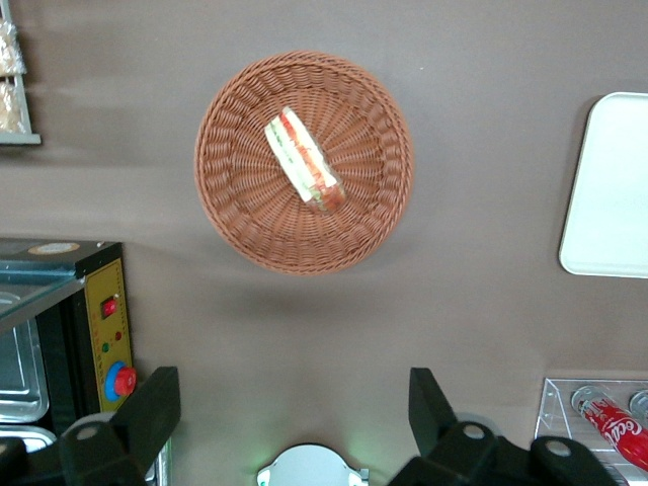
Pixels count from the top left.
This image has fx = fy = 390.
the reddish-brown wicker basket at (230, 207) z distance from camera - 568 millimetres
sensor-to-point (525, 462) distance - 99 millimetres
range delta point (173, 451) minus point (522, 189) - 123 millimetres
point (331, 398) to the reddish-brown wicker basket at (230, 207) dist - 365 millimetres
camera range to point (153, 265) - 617 millimetres
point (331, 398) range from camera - 672 millimetres
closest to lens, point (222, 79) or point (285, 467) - point (222, 79)
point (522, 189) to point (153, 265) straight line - 577 millimetres
